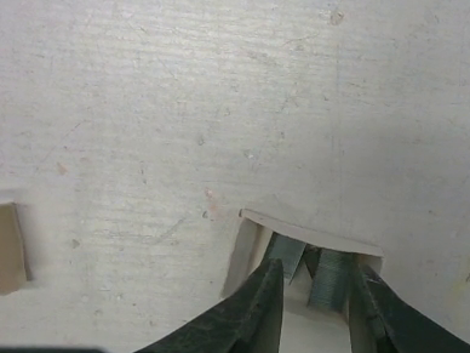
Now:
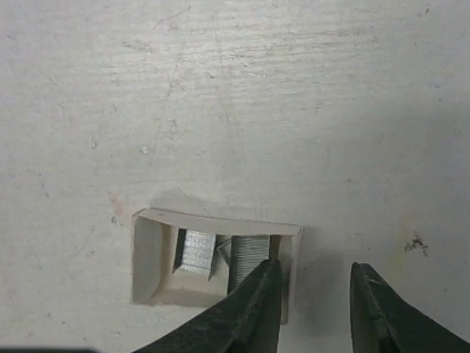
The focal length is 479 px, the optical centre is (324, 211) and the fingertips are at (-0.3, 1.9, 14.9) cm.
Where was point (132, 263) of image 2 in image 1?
[229, 258]
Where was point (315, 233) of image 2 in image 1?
[392, 255]
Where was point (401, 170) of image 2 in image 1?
out of view
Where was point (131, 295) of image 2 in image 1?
[221, 288]
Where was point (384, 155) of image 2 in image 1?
[465, 195]
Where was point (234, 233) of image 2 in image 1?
[322, 245]
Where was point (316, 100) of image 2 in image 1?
[415, 136]
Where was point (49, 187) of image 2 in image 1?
[148, 174]
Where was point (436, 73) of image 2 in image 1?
out of view
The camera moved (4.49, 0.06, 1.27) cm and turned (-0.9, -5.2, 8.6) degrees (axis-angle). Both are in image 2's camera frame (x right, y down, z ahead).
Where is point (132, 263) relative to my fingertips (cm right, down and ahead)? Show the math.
Same point in image 1: (229, 258)
Lens distortion: small
Without the rotation = (229, 258) rotated by (0.9, 5.2, -8.6) degrees = (281, 260)
Disparity in x = 281 − 132 = 149 px
Pixels from centre = 281 − 324 = -43 px
Depth = (focal length × move right − pixels from centre × move ahead) / disparity = (479 × 4.49 − (-43) × 1.27) / 149 = (2150.71 − (-54.61)) / 149 = 2205.32 / 149 = 14.8 cm
Right of the camera = (x − centre x) × depth / focal length = (132 − 324) × 14.8 / 479 = -5.9 cm
Down from the camera = (y − centre y) × depth / focal length = (263 − 211) × 14.8 / 479 = 1.6 cm
From the fingertips = (right, down, depth) − fingertips = (-5.9, 1.6, 14.8) − (-0.3, 1.9, 14.9) = (-5.6, -0.3, -0.1) cm
Between the fingers? no
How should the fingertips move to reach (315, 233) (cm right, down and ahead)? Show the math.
Same point in image 1: (392, 255)
Lens distortion: small
Without the rotation = (392, 255) rotated by (0.9, 5.2, -8.6) degrees = (442, 234)
Disparity in x = 442 − 315 = 127 px
Pixels from centre = 442 − 324 = 118 px
Depth = (focal length × move right − pixels from centre × move ahead) / disparity = (479 × 4.49 − 118 × 1.27) / 127 = (2150.71 − 149.86) / 127 = 2000.85 / 127 = 15.8 cm
Right of the camera = (x − centre x) × depth / focal length = (315 − 324) × 15.8 / 479 = -0.3 cm
Down from the camera = (y − centre y) × depth / focal length = (233 − 211) × 15.8 / 479 = 0.7 cm
From the fingertips = (right, down, depth) − fingertips = (-0.3, 0.7, 15.8) − (-0.3, 1.9, 14.9) = (0.0, -1.2, 0.9) cm
Between the fingers? maybe
